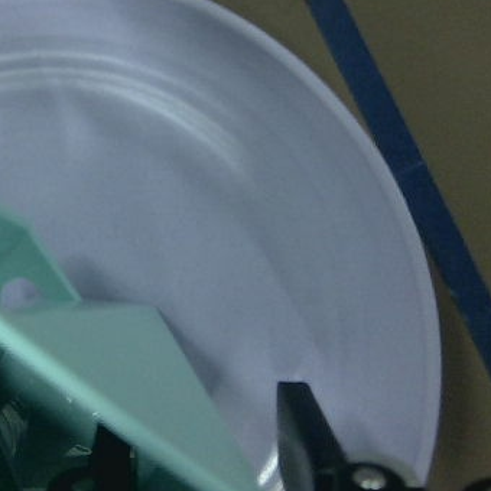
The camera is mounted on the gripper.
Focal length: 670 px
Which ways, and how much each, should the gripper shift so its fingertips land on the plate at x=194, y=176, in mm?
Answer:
2 millimeters to the left, 56 millimeters up, 32 millimeters forward.
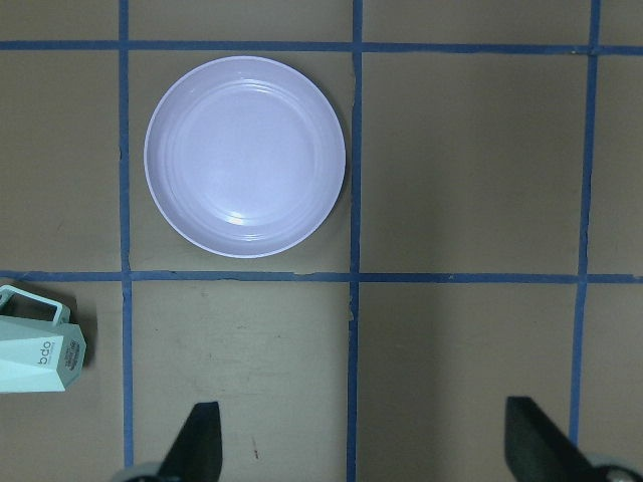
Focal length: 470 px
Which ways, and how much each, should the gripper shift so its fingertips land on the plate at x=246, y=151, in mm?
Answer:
96 millimeters to the left, 115 millimeters up, 339 millimeters forward.
